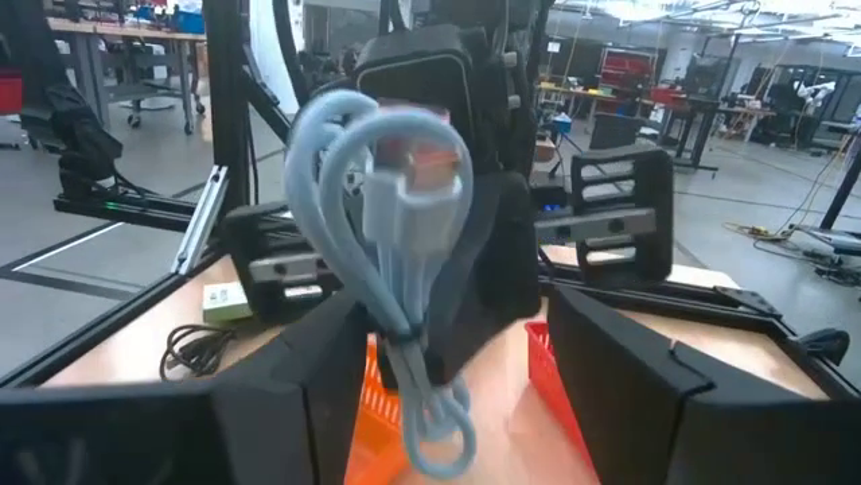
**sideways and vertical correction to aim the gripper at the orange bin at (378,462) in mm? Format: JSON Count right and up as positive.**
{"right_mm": -43, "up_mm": -177}

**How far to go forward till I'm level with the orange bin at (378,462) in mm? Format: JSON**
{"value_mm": 117}

